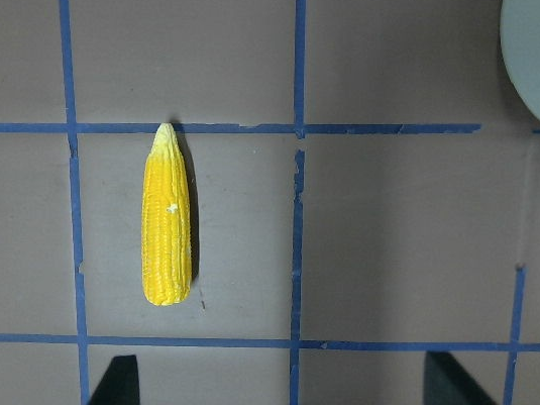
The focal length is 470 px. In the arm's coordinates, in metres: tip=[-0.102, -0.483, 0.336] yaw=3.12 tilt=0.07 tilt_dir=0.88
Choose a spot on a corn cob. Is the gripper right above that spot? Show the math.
Corn cob: pixel (165, 199)
Spot straight below the gripper: (265, 200)
Error right in the picture: about -0.100 m
Error up in the picture: about 0.007 m
Picture right, in the arm's axes = (cos(yaw), sin(yaw)) = (cos(3.12), sin(3.12)) = (-1.000, 0.022)
Picture up, in the arm's axes = (-sin(yaw), cos(yaw)) = (-0.022, -1.000)
Move = error right * picture right + error up * picture up = -0.100 * (-1.000, 0.022) + 0.007 * (-0.022, -1.000) = (0.100, -0.009) m
Target = tip + move = (-0.102, -0.483) + (0.100, -0.009) = (-0.002, -0.492) m
Length of the move = sqrt(0.100^2 + (-0.009)^2) = 0.100 m
Lined up (within 0.02 m)? 0.100 >= 0.02, so no
